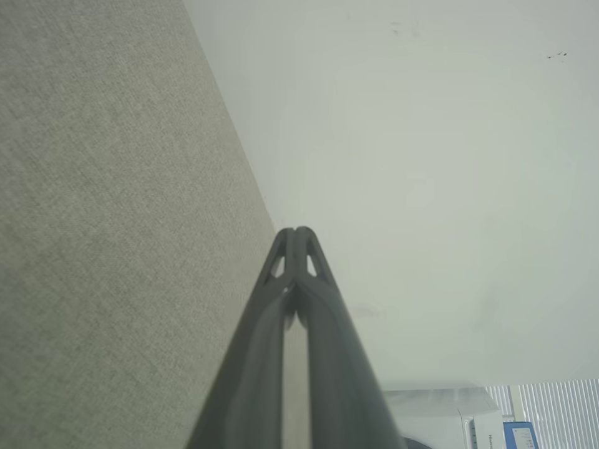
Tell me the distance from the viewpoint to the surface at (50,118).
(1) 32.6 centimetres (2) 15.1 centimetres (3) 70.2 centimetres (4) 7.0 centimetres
2

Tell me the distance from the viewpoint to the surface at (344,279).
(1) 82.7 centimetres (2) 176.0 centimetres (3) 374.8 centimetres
1

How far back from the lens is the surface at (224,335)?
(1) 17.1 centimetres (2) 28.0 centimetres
2

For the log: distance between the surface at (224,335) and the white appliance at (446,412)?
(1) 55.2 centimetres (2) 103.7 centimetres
2

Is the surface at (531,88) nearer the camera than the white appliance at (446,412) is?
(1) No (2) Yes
2

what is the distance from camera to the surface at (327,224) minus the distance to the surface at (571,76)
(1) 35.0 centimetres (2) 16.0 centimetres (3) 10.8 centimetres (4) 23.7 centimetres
4

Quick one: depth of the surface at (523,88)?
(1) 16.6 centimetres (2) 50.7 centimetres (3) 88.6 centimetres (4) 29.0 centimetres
2

